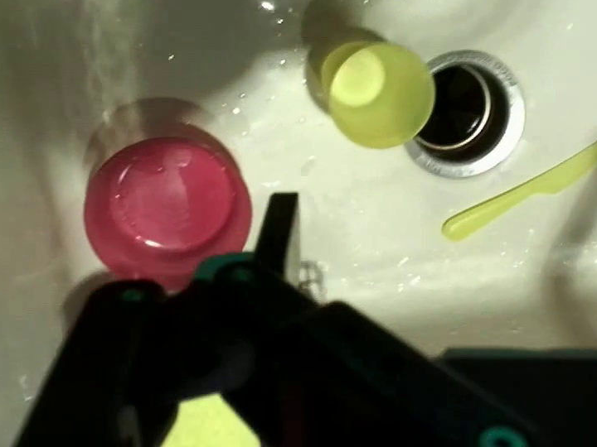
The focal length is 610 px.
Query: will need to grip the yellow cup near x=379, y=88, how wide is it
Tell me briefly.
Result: 7.5 centimetres or so.
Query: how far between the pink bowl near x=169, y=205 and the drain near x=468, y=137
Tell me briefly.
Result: Close to 25.6 centimetres.
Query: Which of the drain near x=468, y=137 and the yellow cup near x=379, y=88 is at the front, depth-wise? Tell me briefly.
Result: That would be the yellow cup.
